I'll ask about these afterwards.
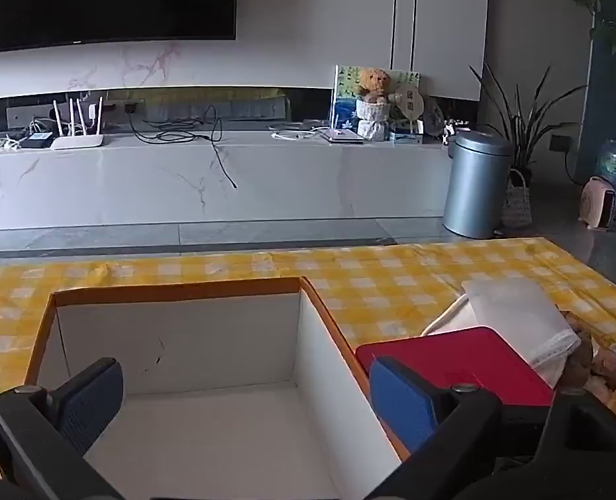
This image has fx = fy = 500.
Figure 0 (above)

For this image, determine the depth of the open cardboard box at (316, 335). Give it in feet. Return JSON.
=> {"estimate_ft": 1.2}
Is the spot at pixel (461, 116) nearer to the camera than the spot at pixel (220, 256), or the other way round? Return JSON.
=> {"estimate": "spot at pixel (220, 256)"}
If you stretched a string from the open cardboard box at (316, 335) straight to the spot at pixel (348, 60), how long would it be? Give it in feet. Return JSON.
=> {"estimate_ft": 5.9}
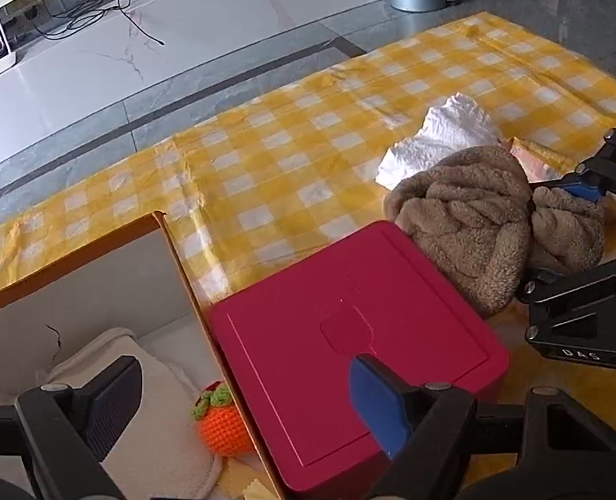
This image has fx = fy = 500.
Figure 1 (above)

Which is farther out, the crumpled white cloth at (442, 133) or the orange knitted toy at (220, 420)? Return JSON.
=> {"estimate": "crumpled white cloth"}
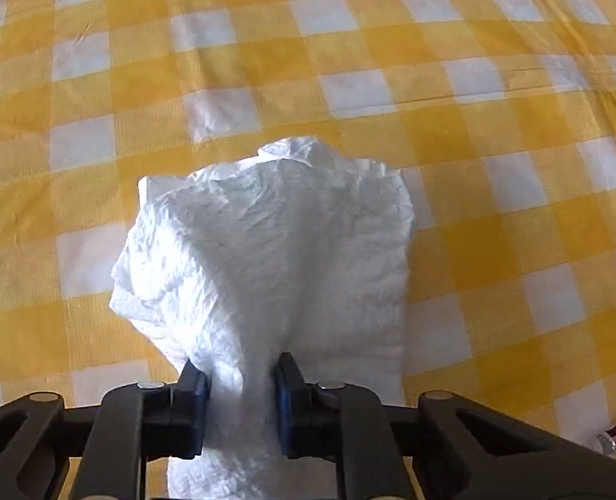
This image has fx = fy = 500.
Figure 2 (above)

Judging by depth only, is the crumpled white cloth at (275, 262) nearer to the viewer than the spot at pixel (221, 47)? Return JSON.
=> {"estimate": true}
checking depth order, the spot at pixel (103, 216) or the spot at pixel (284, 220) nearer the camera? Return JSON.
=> {"estimate": "spot at pixel (284, 220)"}
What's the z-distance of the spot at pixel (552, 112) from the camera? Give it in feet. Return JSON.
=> {"estimate_ft": 0.7}
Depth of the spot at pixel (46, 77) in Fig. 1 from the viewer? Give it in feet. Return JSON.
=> {"estimate_ft": 4.7}
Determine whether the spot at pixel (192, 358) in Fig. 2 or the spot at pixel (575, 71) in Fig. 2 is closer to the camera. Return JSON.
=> {"estimate": "spot at pixel (192, 358) in Fig. 2"}
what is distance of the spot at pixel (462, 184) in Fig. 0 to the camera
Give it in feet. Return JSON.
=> {"estimate_ft": 6.1}
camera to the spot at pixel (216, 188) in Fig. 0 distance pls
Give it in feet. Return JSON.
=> {"estimate_ft": 5.8}
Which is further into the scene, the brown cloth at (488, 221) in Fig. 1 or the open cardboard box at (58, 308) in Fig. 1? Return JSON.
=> {"estimate": "open cardboard box"}
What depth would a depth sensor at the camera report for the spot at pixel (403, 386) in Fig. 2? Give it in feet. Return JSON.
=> {"estimate_ft": 0.5}
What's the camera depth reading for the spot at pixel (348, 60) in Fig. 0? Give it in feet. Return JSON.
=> {"estimate_ft": 6.4}
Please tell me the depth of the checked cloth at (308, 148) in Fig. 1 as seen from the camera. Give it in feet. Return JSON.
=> {"estimate_ft": 1.7}
